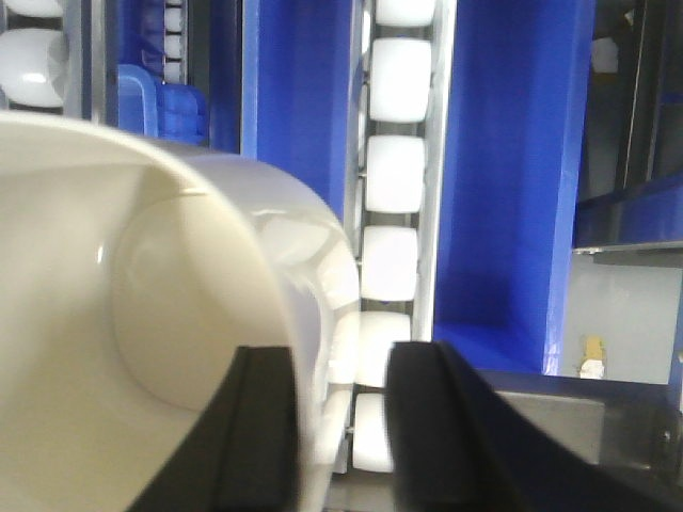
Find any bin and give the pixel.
(160, 267)

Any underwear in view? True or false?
False.

